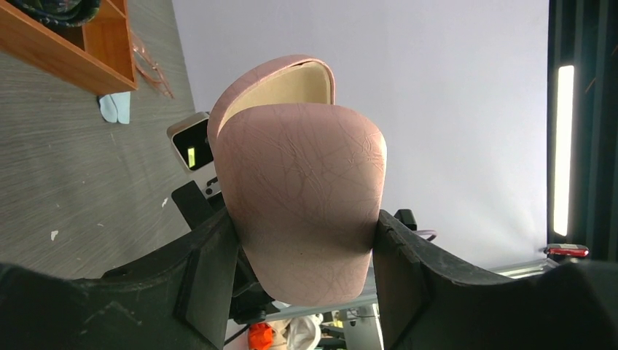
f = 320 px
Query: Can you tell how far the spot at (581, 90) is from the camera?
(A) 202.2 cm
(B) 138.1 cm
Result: A
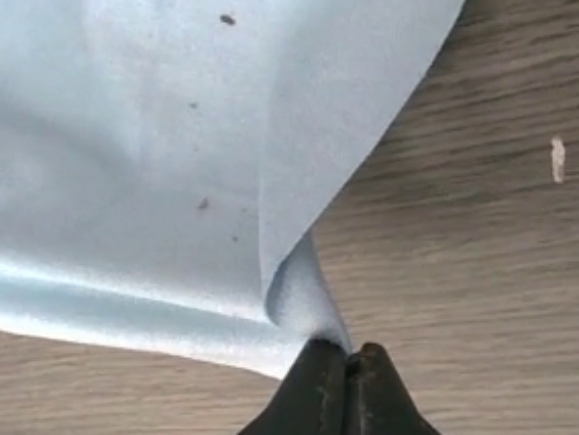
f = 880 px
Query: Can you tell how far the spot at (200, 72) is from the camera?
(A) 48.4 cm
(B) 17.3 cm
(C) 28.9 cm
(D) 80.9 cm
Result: B
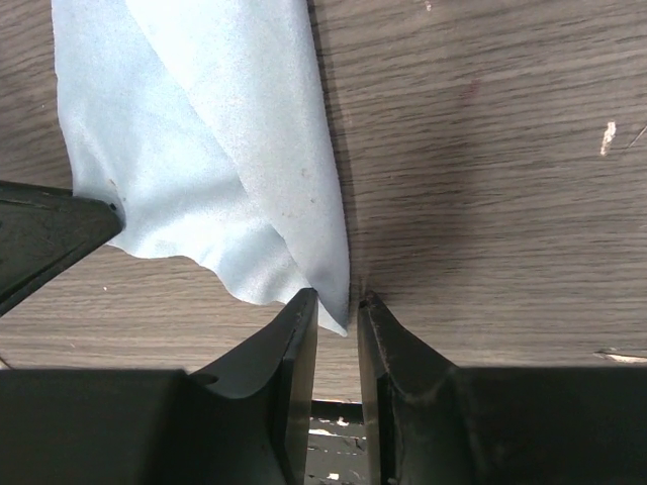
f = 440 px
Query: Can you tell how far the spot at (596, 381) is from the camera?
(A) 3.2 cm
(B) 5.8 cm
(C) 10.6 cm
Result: A
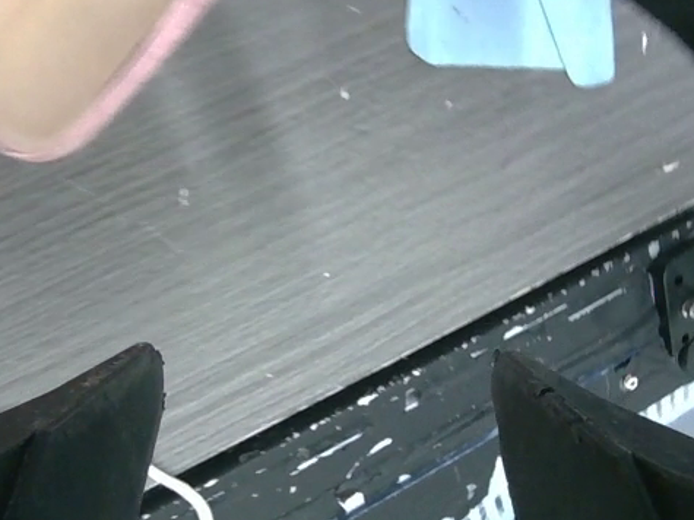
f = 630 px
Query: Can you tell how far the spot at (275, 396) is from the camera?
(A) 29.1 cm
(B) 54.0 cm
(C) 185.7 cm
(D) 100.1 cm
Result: A
